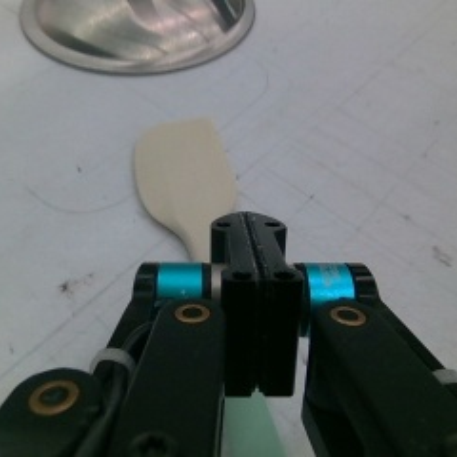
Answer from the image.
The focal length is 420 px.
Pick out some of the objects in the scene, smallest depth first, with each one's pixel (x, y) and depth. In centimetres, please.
- beige spatula: [183, 174]; 18.7 cm
- silver metal bowl: [122, 37]; 24.1 cm

